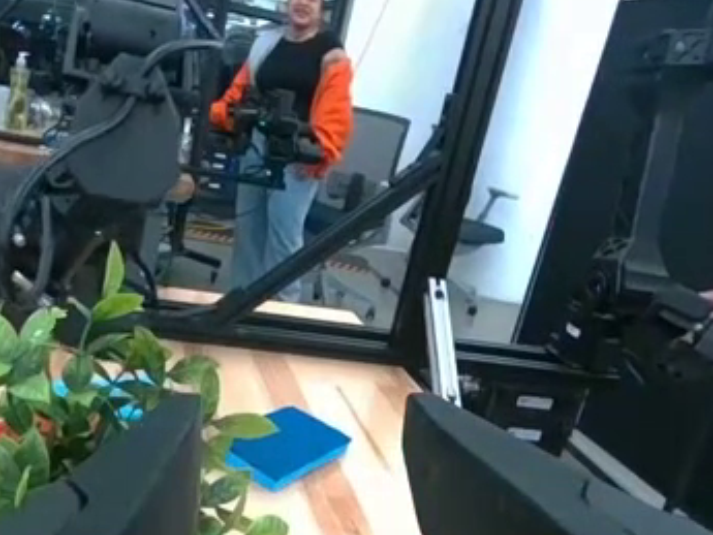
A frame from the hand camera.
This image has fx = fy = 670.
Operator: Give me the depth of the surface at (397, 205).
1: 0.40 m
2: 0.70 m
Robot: 2
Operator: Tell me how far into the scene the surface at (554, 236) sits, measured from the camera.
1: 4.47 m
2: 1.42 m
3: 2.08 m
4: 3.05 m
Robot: 4
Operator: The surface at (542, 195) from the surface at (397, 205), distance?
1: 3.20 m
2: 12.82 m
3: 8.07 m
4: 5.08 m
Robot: 1
